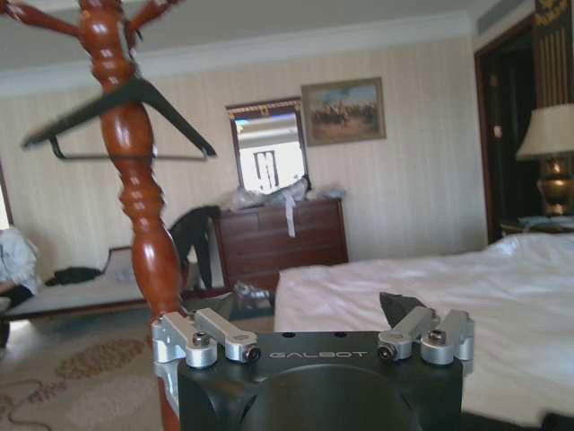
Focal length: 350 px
> Tell me the distance from the viewpoint to point 327,92.
Its depth is about 3.59m.
> What distance is the wooden stand at 134,197 from the camera at?
0.60m.
> How far does the camera sit from point 80,338?
Approximately 2.98m.
> Give me the range from the camera to point 215,39.
It's about 3.39m away.
> Out of point 39,237 and point 99,74, which one is the farther away?
Point 39,237 is further away.
> how far away is the wooden stand at 134,197 from point 327,92
Roughly 3.31m in a straight line.
> How much distance separates the camera from point 369,115?
It's 3.63m away.
> Between point 80,338 and point 369,115, what's the distance?
The distance is about 3.39m.
